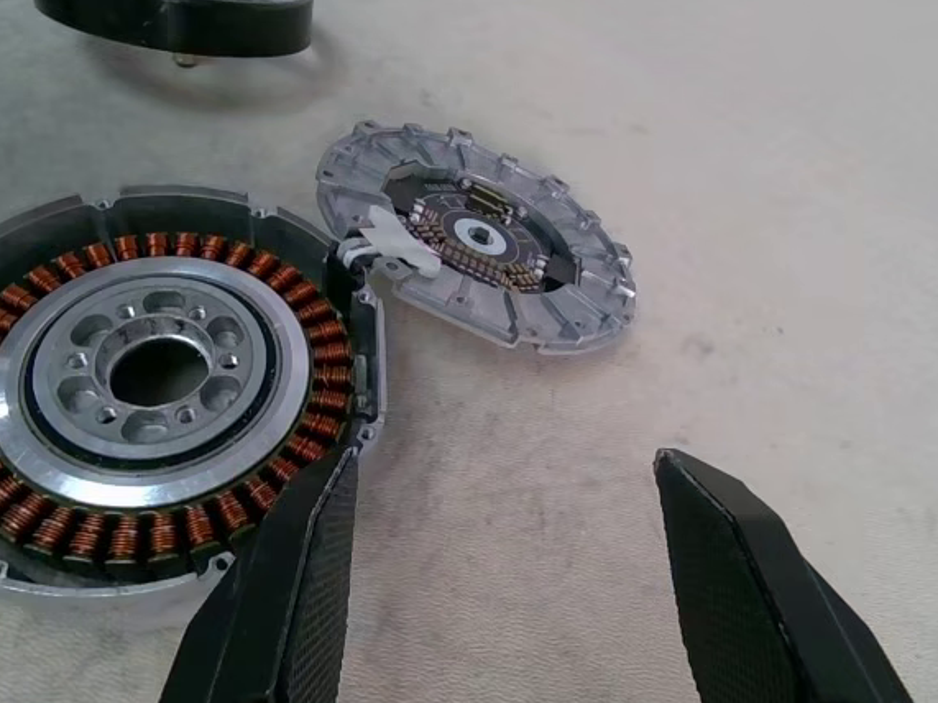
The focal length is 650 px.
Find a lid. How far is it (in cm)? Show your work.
Position in the image: (482, 240)
Edges: (322, 158), (631, 315)
Size in the image = √((631 − 322)² + (315 − 158)²) = 347 px
Real size ≈ 8.8 cm
Distance = focal length × real size / size in the image = 650 × 8.8 / 347 = 16.5 cm
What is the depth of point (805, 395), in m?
0.182
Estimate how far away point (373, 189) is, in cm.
16.2
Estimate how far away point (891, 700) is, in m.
0.061
